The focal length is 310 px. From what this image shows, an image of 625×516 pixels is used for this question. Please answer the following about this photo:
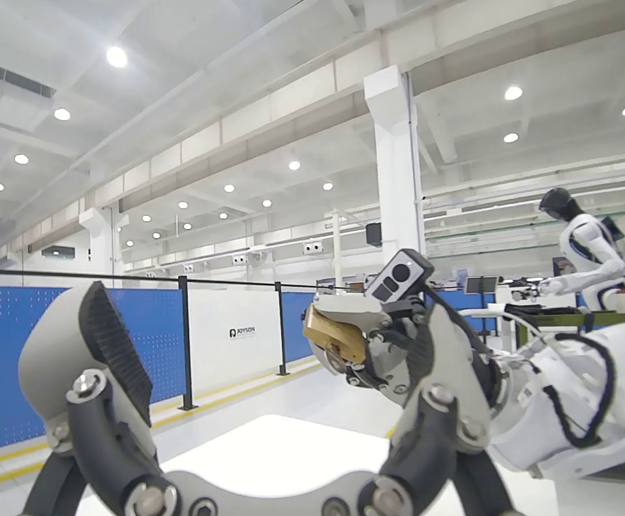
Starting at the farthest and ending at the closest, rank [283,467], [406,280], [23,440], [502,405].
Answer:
[23,440]
[283,467]
[406,280]
[502,405]

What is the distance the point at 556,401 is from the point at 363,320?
0.161 meters

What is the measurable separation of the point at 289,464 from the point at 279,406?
224.7 centimetres

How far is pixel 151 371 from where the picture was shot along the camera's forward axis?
7.401 ft

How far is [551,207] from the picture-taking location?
2.296 m

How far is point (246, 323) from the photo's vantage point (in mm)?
3312

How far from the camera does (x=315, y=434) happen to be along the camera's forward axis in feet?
2.118

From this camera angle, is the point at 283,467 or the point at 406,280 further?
the point at 283,467

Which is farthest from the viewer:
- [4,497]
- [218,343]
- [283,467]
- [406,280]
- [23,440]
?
[218,343]

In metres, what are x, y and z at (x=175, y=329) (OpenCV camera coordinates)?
(-1.164, 0.602, 2.501)

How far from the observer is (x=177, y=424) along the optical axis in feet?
6.825

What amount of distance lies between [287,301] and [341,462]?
137.21 inches

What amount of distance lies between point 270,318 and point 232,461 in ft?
10.434

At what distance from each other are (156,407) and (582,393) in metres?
2.732

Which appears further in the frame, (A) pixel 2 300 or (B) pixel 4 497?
(A) pixel 2 300

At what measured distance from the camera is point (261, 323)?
350.7 cm

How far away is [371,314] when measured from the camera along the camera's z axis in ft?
0.731

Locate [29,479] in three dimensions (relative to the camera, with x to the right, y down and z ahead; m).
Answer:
(-1.452, 1.130, 1.266)

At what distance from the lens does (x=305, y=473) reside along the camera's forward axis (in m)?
0.493

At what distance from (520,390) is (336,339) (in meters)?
0.151

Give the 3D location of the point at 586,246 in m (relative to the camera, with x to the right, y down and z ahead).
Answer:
(1.698, -0.074, 2.032)

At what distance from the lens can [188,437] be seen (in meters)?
1.878

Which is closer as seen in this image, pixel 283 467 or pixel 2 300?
pixel 283 467
